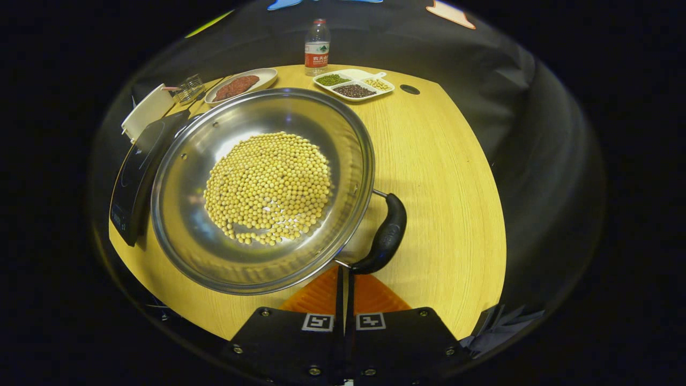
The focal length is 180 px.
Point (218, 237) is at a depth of 156 millimetres.
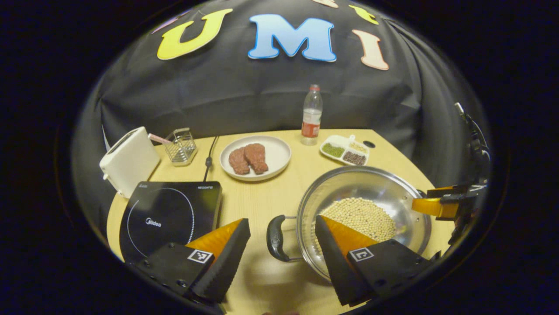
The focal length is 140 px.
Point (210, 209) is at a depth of 208 millimetres.
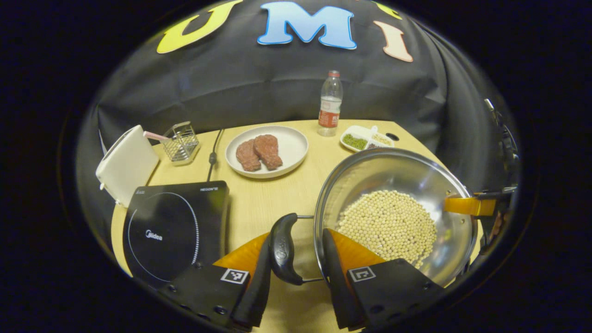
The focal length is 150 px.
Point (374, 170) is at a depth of 215 millimetres.
